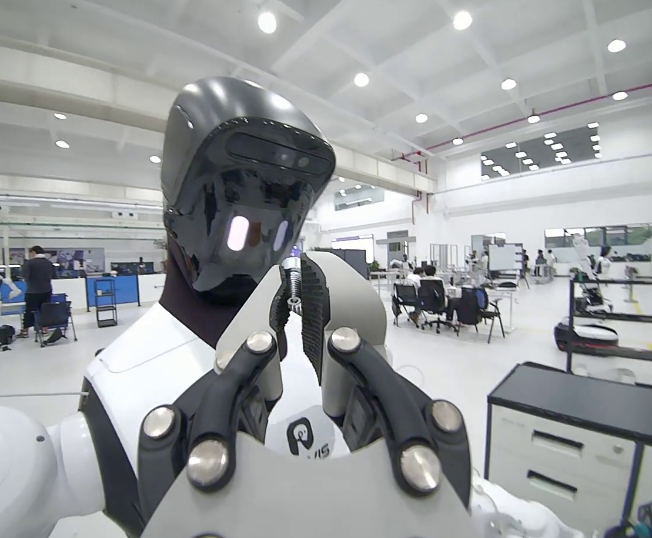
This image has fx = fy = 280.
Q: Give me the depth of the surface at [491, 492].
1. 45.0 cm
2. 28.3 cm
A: 1
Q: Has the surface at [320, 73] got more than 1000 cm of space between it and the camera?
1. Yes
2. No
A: 2
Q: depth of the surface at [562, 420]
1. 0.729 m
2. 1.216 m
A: 1
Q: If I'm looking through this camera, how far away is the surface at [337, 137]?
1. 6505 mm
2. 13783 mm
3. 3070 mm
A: 1
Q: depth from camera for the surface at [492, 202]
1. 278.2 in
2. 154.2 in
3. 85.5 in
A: 1
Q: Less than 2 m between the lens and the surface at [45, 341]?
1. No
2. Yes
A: 1
